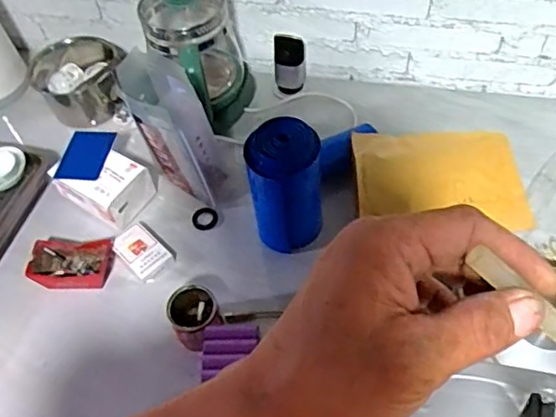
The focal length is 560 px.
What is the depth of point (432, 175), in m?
0.832
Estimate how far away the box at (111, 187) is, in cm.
87.1
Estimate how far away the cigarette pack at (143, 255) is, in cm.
82.3
